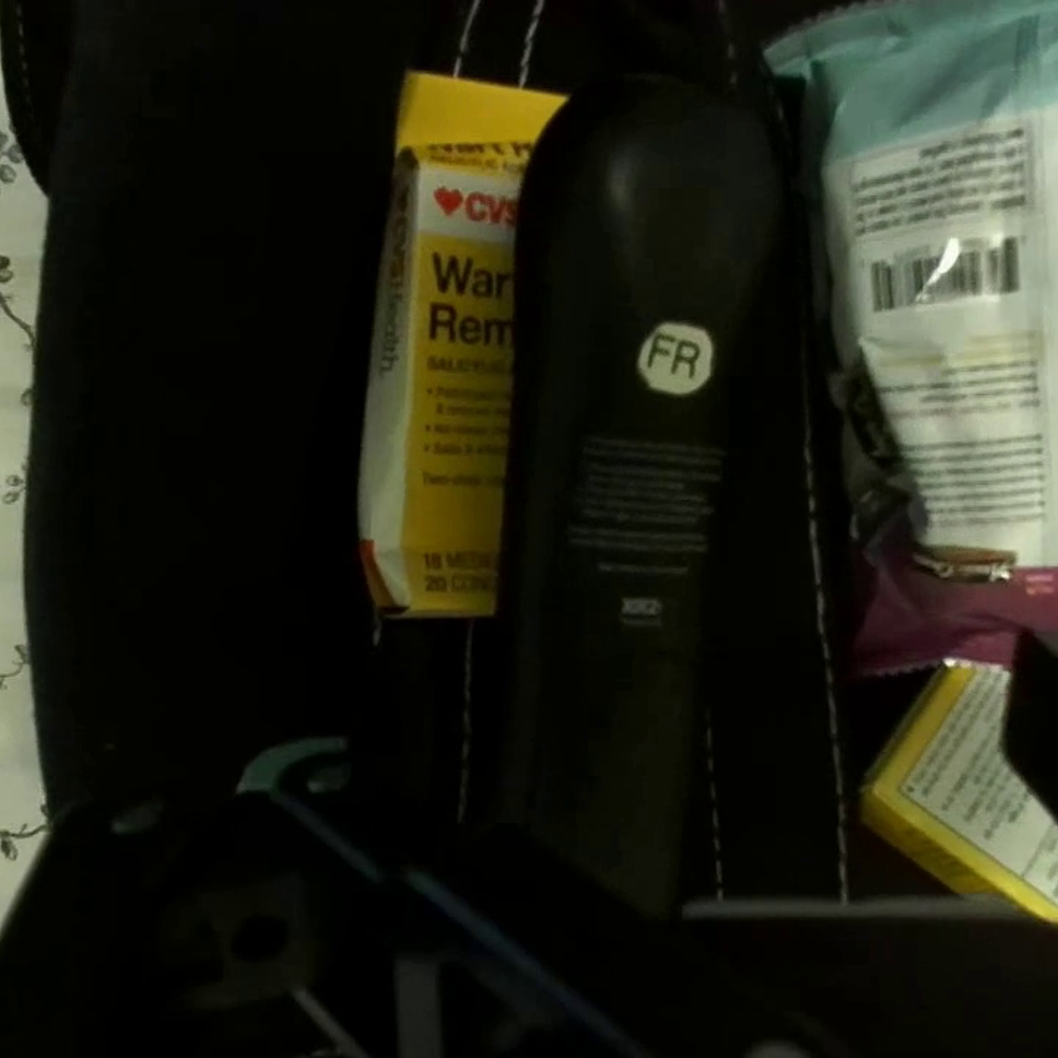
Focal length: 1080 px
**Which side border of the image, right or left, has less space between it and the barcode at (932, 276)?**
right

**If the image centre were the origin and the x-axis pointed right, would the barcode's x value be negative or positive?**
positive

